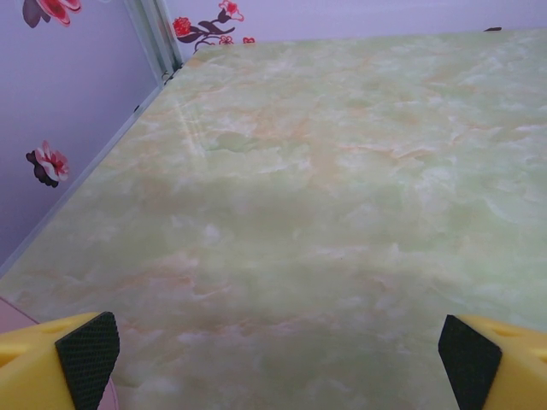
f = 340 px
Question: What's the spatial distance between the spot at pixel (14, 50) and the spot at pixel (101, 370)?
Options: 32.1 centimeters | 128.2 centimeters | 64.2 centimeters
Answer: 32.1 centimeters

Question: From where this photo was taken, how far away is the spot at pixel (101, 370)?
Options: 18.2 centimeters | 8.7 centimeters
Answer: 8.7 centimeters

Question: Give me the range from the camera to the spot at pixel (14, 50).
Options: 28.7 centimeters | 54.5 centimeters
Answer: 28.7 centimeters

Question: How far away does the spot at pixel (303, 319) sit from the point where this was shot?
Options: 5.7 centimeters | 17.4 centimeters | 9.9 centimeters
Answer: 17.4 centimeters

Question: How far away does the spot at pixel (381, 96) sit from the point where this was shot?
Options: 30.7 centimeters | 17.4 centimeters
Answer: 30.7 centimeters

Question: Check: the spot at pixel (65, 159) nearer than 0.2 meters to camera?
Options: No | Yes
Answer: No

